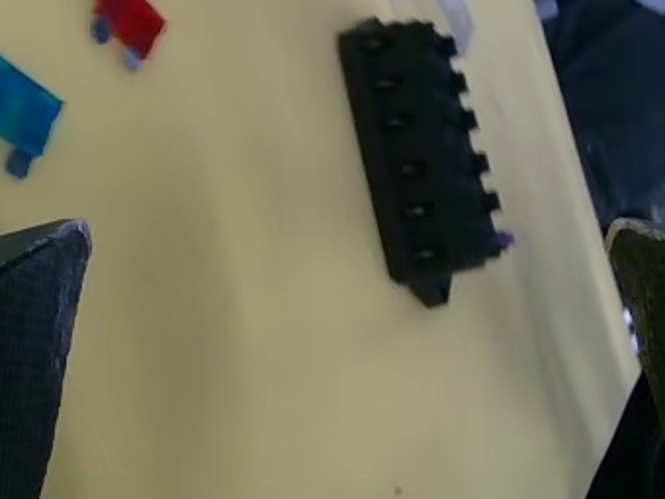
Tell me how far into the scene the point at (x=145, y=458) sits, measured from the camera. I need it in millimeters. 143 mm
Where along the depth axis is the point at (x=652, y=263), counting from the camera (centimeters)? 9.5 cm
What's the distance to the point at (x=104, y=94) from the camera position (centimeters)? 15.9 cm
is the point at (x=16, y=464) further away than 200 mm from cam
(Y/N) N
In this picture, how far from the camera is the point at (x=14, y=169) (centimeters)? 13.2 cm
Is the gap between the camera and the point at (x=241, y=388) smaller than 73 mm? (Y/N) N
